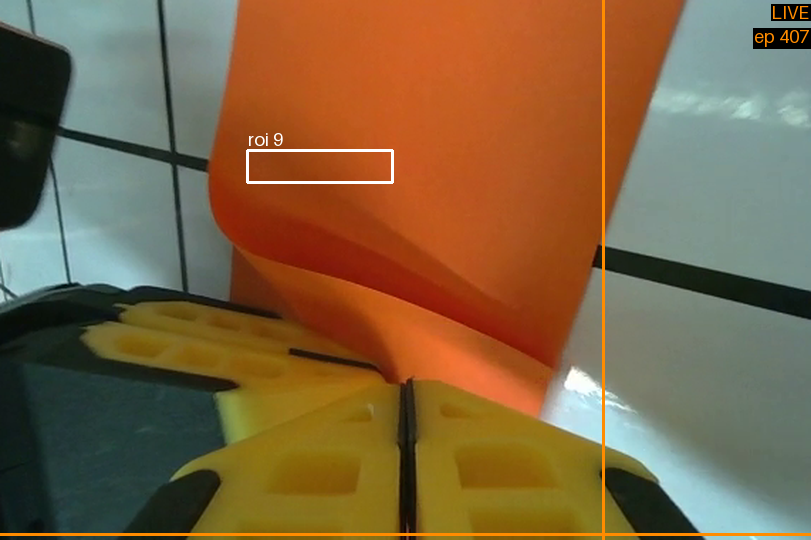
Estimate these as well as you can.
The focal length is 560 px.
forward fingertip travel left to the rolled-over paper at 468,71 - 3.4 cm
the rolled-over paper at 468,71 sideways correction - right 1.1 cm
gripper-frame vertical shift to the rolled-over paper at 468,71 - up 4.9 cm
